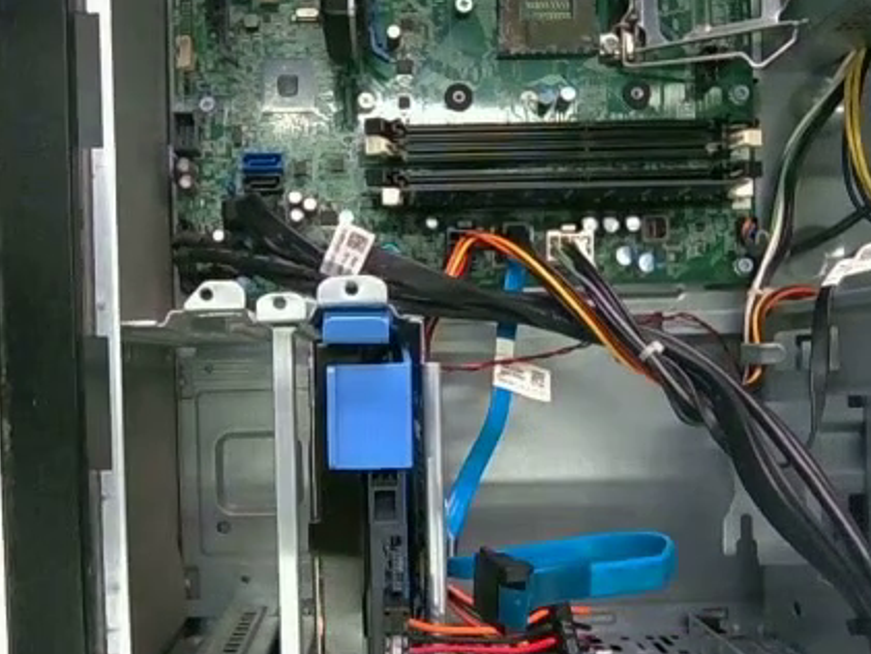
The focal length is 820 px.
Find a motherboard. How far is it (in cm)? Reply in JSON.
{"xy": [414, 63], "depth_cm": 34.4}
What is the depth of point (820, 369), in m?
0.280
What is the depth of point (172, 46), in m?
0.342
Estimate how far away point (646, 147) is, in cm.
33.9
